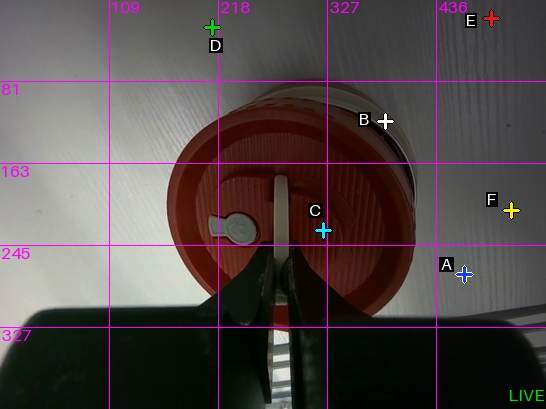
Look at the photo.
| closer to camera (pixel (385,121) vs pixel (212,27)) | Pixel (385,121). |
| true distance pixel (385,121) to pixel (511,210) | 129 millimeters. |
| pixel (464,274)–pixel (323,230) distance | 168 millimeters. |
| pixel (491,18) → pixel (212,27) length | 150 millimeters. |
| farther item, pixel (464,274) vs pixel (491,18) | Pixel (464,274). |
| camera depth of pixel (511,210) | 223 millimeters. |
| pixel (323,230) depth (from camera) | 147 millimeters. |
